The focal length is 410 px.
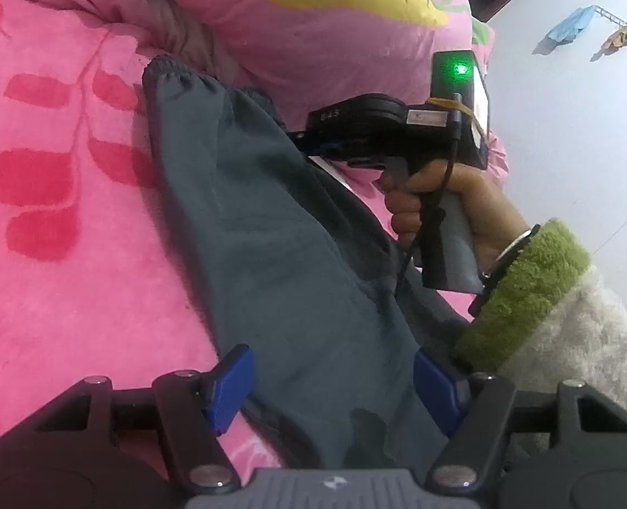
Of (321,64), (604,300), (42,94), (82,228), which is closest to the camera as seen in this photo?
(82,228)

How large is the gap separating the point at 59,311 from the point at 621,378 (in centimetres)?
29.5

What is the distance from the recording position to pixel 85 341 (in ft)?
0.389

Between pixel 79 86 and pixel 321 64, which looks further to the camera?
pixel 321 64

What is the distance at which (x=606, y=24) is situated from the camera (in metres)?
1.259

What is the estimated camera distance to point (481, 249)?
0.918ft

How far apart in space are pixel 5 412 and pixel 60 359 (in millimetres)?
28

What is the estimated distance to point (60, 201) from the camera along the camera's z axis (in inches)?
6.03

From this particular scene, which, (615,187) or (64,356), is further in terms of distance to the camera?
(615,187)

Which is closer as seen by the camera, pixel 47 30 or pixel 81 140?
pixel 81 140

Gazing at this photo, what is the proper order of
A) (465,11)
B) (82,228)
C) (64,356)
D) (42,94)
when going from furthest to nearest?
(465,11), (42,94), (82,228), (64,356)

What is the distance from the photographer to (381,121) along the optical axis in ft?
0.917

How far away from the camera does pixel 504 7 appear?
164.2cm

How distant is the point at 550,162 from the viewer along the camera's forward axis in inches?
53.71

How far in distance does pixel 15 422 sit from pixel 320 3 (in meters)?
0.368

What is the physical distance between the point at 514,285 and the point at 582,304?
4.9 cm

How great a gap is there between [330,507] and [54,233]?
14.3 centimetres

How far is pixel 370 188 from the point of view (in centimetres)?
57.7

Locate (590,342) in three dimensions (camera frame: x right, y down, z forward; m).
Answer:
(0.176, 0.056, 0.215)

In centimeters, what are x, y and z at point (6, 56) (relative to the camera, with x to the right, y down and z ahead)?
(-19.5, -12.5, 18.3)

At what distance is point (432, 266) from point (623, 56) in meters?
1.725

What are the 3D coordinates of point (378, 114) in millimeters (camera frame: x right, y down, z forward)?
(45, -98, 275)

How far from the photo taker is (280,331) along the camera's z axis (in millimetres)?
178
